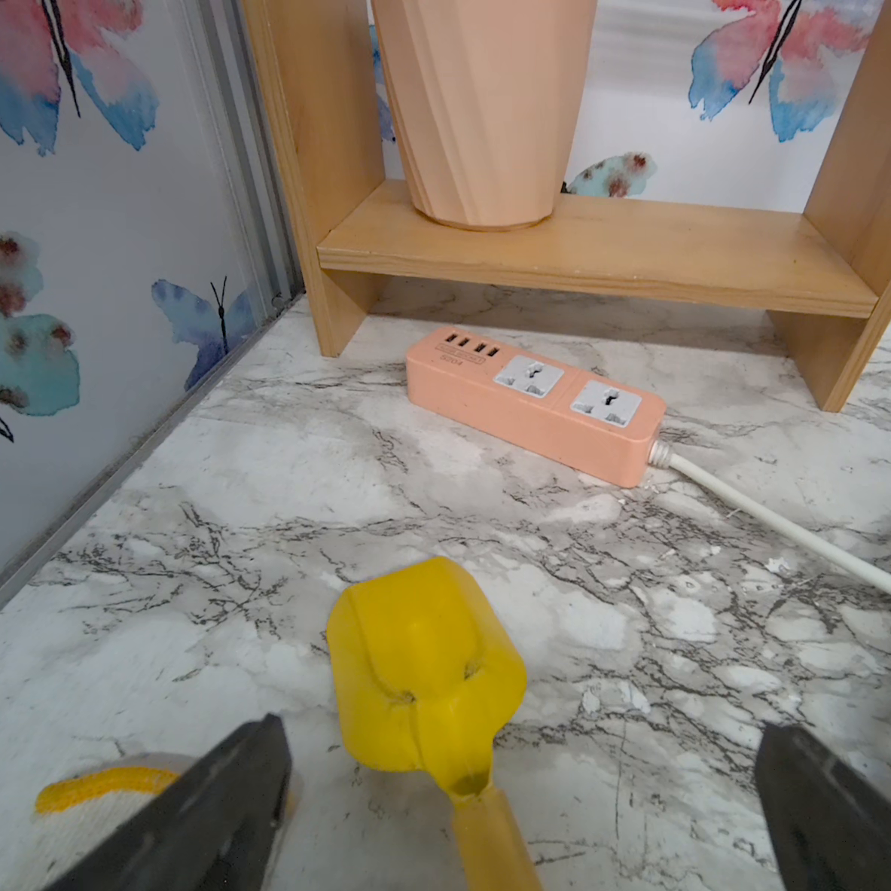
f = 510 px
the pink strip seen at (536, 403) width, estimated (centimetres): 5.5
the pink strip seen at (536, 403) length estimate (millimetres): 153
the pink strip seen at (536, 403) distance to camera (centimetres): 28.3
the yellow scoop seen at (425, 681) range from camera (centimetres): 17.4
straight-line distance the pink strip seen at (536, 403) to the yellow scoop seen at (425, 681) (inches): 6.1
